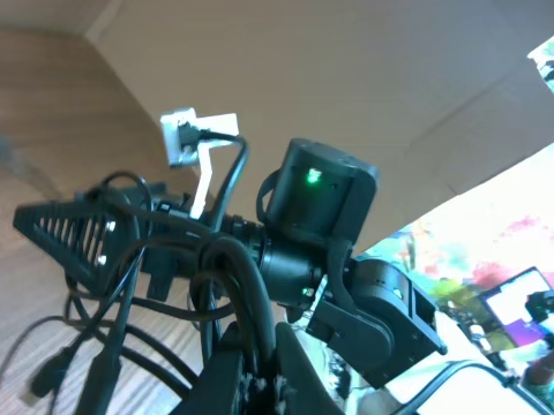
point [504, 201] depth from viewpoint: 2256mm
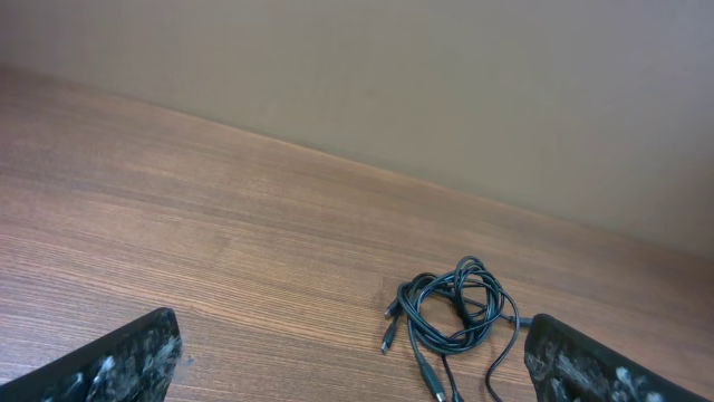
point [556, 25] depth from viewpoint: 534mm
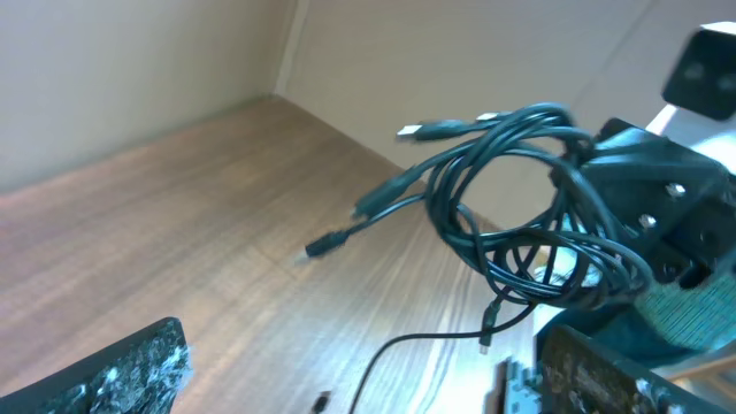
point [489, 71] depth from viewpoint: 790mm
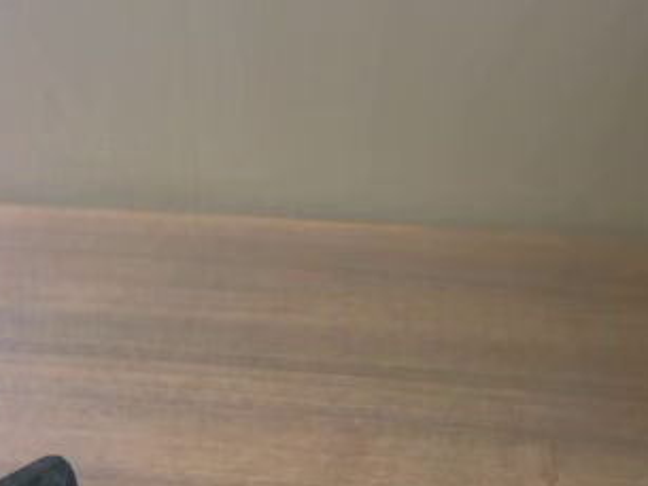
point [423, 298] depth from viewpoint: 513mm
